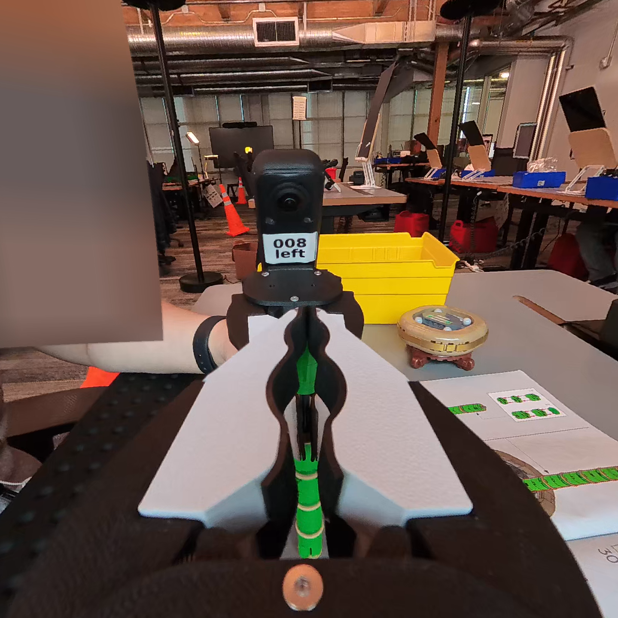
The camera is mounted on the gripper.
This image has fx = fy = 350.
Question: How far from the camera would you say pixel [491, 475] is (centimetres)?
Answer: about 6.8 centimetres

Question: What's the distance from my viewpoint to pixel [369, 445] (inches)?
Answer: about 2.9 inches

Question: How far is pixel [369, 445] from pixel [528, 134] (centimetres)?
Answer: about 453.9 centimetres

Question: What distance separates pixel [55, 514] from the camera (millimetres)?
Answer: about 218 millimetres

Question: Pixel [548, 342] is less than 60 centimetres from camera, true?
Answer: yes

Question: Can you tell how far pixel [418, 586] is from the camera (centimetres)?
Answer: about 4.6 centimetres

